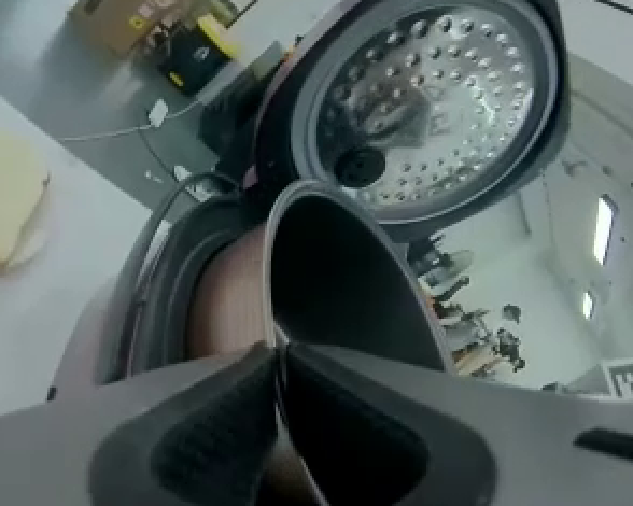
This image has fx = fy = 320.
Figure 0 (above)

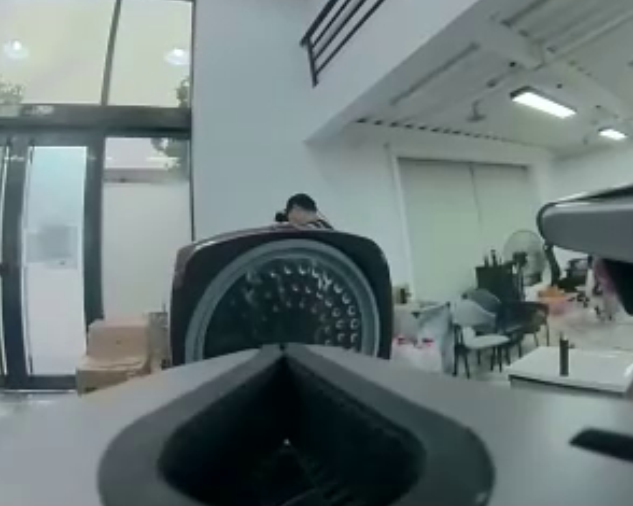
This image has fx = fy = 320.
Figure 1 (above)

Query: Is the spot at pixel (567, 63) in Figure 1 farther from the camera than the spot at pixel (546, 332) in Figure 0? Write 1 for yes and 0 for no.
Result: 0
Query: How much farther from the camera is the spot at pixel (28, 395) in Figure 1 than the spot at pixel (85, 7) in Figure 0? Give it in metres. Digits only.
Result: 0.877
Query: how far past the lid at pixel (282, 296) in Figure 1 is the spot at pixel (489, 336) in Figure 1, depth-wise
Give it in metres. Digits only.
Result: 2.871
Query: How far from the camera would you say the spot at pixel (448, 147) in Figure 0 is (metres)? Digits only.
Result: 0.275
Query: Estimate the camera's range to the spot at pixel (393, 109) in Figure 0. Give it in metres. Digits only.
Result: 0.234
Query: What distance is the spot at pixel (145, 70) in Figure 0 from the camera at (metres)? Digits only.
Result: 1.864
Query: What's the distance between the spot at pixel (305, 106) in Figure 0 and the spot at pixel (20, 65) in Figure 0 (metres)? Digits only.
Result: 1.729
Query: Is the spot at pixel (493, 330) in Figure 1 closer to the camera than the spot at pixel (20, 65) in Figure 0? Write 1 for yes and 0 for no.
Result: 0
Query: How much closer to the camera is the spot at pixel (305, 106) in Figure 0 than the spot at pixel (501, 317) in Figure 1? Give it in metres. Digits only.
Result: 3.084
